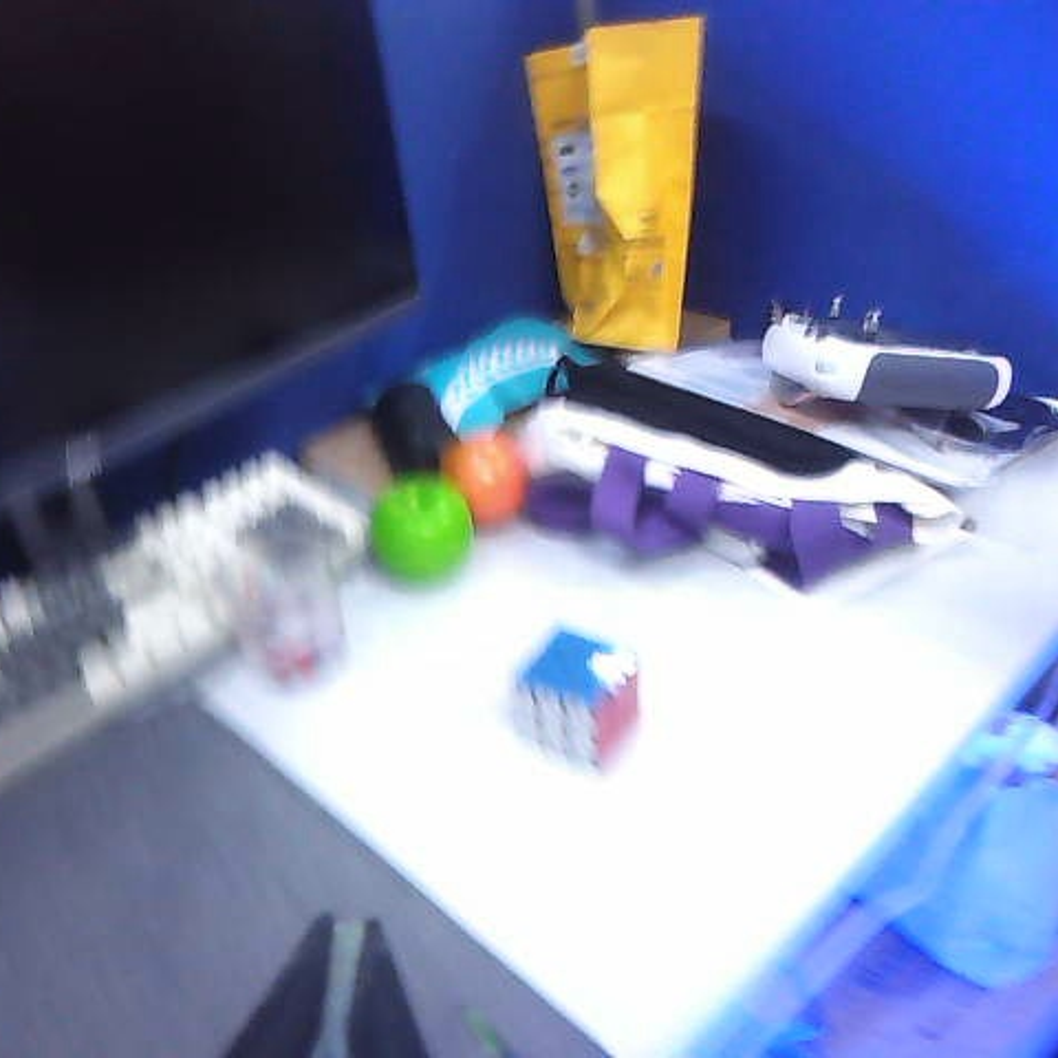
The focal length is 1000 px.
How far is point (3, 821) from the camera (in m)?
0.59
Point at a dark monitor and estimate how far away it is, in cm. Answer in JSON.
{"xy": [25, 225], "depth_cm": 57.9}
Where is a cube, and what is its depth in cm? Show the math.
Location: (574, 706)
Edges: (519, 678), (636, 718)
Size in the image = √((636 - 519)² + (718 - 678)²) = 124 px
Actual size ≈ 7.5 cm
Distance = focal length × actual size / size in the image = 1000 × 7.5 / 124 = 60.5 cm
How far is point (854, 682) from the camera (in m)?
0.62
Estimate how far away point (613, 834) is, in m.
0.55
